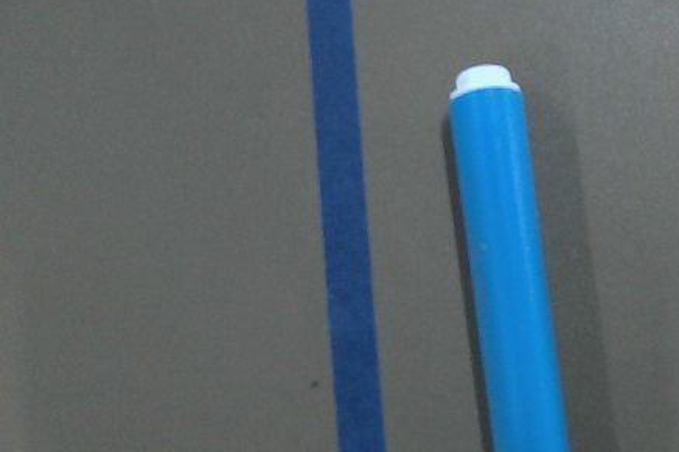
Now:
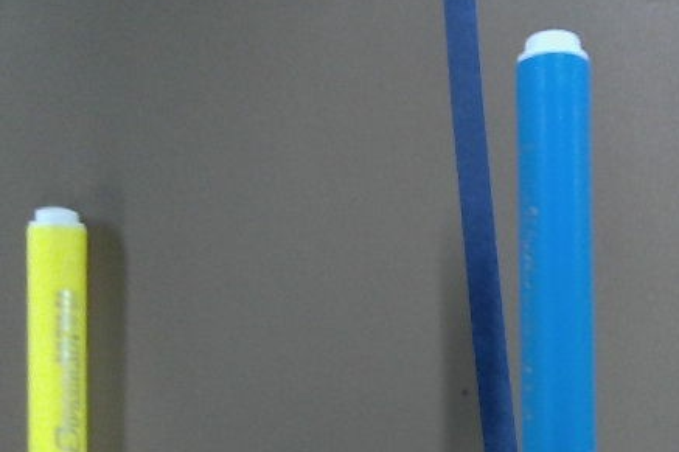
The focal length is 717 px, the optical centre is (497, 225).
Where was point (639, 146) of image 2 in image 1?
[563, 51]
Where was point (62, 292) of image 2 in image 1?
out of view
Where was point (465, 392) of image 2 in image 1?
[320, 382]
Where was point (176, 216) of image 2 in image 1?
out of view
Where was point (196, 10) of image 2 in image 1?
out of view
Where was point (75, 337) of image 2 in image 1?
out of view
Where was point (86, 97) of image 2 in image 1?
out of view
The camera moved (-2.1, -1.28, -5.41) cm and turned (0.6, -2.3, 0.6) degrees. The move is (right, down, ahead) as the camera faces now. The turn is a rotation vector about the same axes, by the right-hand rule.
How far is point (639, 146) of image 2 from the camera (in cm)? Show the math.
Same point in image 1: (563, 51)
Lens distortion: small
Corrected for the turn = (563, 51) rotated by (-0.6, 2.3, -0.6) degrees = (590, 57)
Disparity in y = 57 - 146 = -89 px
Pixels from centre = 57 - 225 = -168 px
Depth = (focal length * move down - pixels from centre * move ahead) / disparity = (717 * (-1.28) - (-168) * (-5.41)) / (-89) = (-917.76 - 908.88) / (-89) = -1826.64 / (-89) = 20.5 cm
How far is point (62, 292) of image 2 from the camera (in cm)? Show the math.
Same point in image 1: out of view, so can't triangulate
Depth by eye: about 20.1 cm
